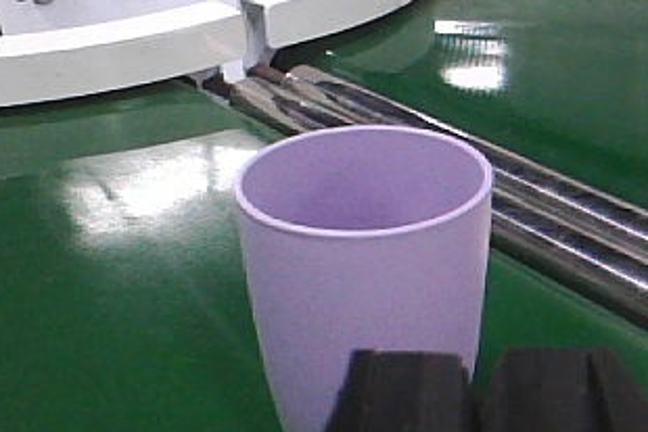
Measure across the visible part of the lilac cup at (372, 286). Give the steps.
Real size ≈ 7.0 cm
Edges: (250, 307), (485, 268)
Apparent size = √((485 − 250)² + (307 − 268)²) = 238 px
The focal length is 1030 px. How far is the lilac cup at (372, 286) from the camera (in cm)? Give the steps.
Depth = focal length × real size / apparent size = 1030 × 7.0 / 238 = 30.3 cm
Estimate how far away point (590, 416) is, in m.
0.101
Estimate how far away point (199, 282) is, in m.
0.446
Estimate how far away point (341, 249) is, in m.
0.273
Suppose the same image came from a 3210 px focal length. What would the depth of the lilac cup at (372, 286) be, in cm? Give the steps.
Depth = focal length × real size / apparent size = 3210 × 7.0 / 238 = 94.4 cm
